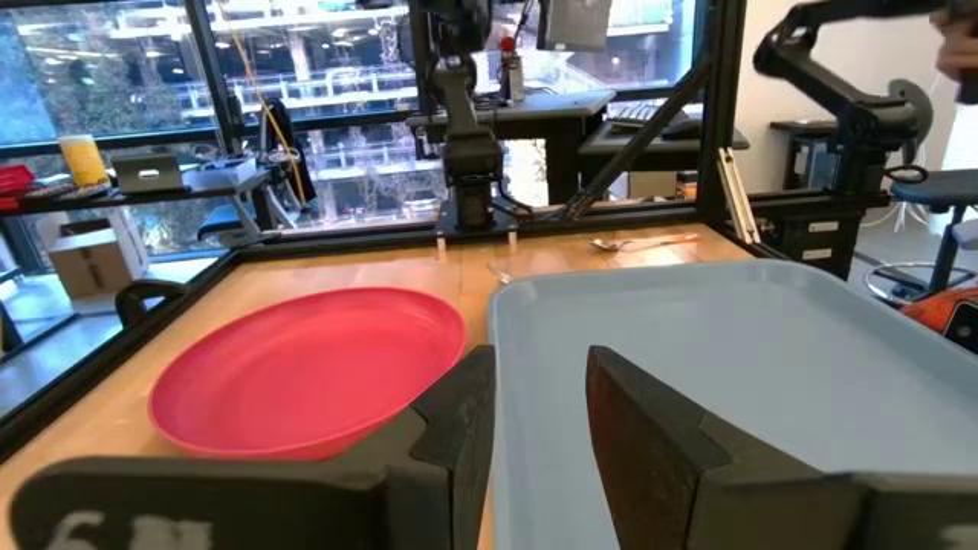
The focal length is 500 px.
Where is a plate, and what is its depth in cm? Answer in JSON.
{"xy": [307, 375], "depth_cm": 44.1}
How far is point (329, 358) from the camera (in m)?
0.464
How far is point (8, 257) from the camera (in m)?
2.892
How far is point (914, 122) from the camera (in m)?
0.709
